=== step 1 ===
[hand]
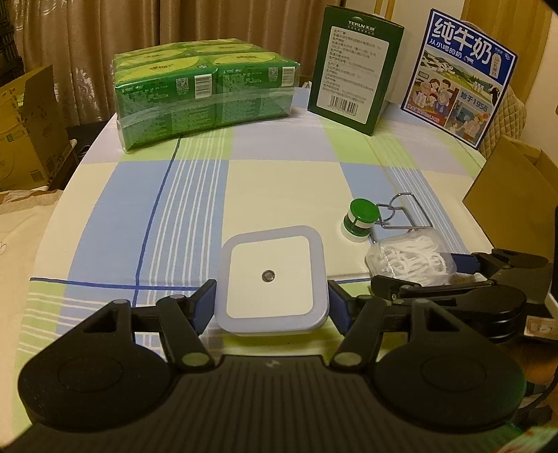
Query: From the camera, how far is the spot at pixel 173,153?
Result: 12.1 inches
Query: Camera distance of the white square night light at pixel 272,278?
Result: 5.4 inches
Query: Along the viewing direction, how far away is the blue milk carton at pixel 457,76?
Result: 15.8 inches
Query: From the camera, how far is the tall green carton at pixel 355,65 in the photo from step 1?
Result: 13.3 inches
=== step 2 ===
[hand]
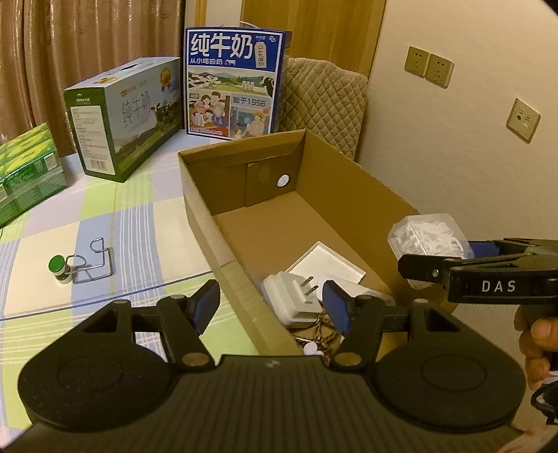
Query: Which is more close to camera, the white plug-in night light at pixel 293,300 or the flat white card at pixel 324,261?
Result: The white plug-in night light
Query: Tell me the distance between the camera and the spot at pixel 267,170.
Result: 16.2 inches
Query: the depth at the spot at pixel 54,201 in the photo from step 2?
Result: 15.4 inches
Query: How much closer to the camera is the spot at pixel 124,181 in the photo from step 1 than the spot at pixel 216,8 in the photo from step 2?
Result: 13.1 inches
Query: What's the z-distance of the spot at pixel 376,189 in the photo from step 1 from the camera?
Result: 12.2 inches
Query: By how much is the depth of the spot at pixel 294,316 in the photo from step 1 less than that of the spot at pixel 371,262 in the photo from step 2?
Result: 9.6 inches
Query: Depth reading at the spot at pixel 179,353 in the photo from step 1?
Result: 2.4 inches
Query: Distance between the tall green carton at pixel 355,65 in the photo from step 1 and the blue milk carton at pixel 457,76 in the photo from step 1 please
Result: 11.8 inches
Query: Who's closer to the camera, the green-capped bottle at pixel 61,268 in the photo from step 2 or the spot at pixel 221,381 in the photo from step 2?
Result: The spot at pixel 221,381 in the photo from step 2
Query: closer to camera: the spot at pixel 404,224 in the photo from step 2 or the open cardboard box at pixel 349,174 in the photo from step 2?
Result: The spot at pixel 404,224 in the photo from step 2
